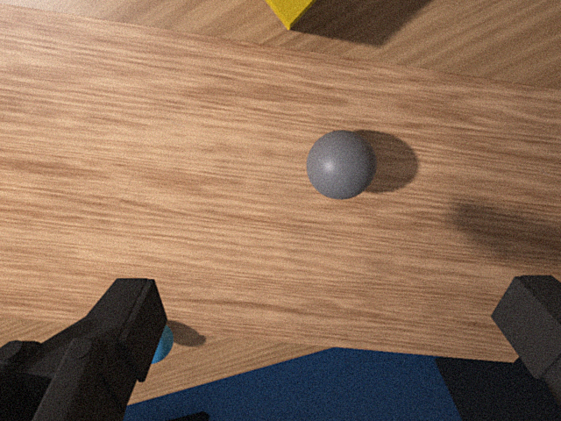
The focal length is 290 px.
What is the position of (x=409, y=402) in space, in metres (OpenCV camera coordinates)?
(0.724, 1.072, 1.641)

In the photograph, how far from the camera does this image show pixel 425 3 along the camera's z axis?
17.3cm

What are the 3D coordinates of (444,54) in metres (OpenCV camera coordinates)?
(0.105, -0.099, 0.187)

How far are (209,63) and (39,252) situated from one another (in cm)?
23.4

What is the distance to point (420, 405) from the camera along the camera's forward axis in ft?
5.448

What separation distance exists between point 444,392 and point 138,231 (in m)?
1.932

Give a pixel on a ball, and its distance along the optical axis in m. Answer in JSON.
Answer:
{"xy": [341, 164], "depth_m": 0.176}

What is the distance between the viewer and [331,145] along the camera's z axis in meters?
0.179

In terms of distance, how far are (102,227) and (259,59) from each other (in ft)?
0.628

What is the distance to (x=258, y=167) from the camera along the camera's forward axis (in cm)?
22.5

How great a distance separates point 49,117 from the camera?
0.676ft

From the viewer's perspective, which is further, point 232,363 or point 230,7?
point 232,363

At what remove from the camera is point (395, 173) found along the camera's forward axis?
226mm

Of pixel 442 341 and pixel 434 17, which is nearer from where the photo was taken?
pixel 434 17

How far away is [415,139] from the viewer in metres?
0.213

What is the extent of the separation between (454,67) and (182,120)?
0.607 feet

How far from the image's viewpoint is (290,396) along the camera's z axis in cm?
161.3

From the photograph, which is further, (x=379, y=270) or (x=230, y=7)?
(x=379, y=270)
